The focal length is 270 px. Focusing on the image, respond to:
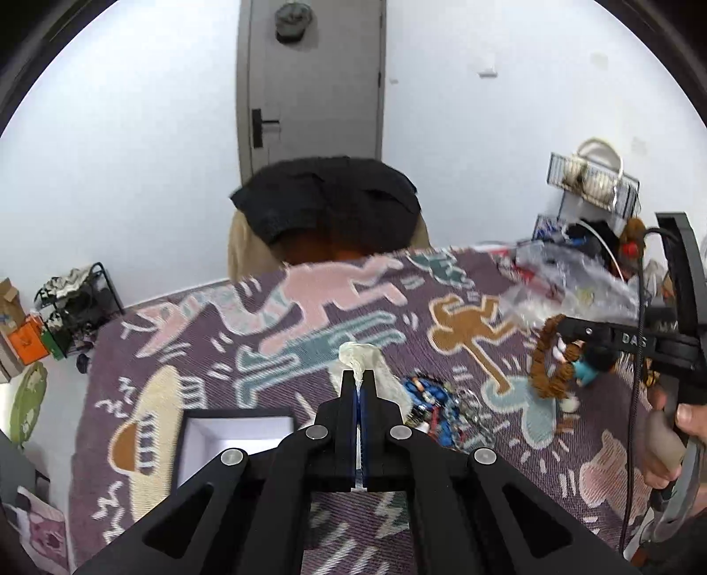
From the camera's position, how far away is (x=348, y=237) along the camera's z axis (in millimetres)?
673

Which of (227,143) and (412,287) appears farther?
(227,143)

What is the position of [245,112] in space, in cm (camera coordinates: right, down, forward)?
(-59.9, -106.5, 111.0)

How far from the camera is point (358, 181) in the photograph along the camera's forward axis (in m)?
0.65

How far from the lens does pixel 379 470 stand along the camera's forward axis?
2.69 inches

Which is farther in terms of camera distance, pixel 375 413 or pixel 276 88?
pixel 276 88

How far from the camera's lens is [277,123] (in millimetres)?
1231

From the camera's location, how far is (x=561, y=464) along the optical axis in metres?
0.20

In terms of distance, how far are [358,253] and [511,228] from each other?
635mm

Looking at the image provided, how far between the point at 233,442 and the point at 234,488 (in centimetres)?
21.3

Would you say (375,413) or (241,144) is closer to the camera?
(375,413)

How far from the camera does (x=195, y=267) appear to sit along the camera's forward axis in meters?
1.53

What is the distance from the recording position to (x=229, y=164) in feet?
4.16

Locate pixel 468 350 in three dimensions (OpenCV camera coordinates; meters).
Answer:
(0.152, 0.058, 0.343)

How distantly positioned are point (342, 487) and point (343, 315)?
1.083 ft

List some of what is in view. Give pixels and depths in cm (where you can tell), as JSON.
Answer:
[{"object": "open box", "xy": [234, 431], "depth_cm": 21.9}, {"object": "rug", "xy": [309, 310], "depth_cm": 40.1}, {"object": "plastic bag", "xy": [570, 283], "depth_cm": 36.4}, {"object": "chair", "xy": [327, 212], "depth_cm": 63.9}, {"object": "door", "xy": [312, 84], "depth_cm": 115.2}, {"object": "bracelet", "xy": [550, 361]}]

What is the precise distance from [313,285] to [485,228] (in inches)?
35.72

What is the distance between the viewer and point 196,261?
4.940 ft
